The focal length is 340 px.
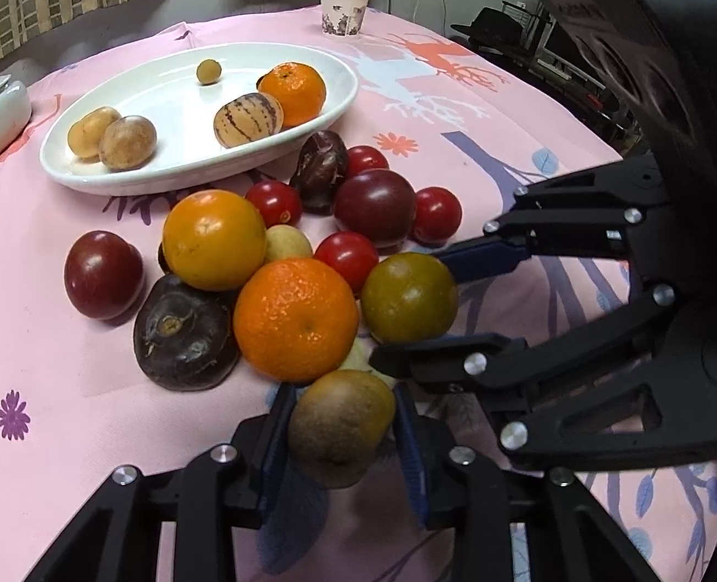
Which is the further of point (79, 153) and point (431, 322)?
point (79, 153)

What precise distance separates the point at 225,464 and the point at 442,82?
395 millimetres

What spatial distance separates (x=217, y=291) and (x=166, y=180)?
79mm

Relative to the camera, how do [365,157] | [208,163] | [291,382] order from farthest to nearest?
[365,157] → [208,163] → [291,382]

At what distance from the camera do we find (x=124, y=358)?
4.68 inches

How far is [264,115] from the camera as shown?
0.542 ft

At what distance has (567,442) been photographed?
6.2 cm

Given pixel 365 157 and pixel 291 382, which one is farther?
pixel 365 157

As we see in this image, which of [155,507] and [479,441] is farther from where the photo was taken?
[479,441]

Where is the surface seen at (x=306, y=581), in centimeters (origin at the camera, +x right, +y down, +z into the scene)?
(-1.7, 10.0, 8.3)

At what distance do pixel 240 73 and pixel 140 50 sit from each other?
10.27 inches

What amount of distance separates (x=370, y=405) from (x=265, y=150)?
0.135 meters

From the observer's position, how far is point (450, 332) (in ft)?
0.496

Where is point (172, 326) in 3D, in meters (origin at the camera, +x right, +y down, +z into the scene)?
(-0.069, 0.013, 0.112)

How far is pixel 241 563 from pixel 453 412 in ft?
0.332

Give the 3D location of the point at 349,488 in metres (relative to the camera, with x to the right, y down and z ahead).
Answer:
(-0.003, 0.071, 0.107)

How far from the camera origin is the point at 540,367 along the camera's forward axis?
0.079 metres

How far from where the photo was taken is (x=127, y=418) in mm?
105

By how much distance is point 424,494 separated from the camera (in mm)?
69

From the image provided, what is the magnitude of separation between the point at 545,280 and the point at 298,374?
0.155 meters

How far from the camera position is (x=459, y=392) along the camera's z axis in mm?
105

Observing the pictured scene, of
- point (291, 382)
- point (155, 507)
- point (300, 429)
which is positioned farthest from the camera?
point (291, 382)

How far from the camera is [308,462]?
0.282 feet
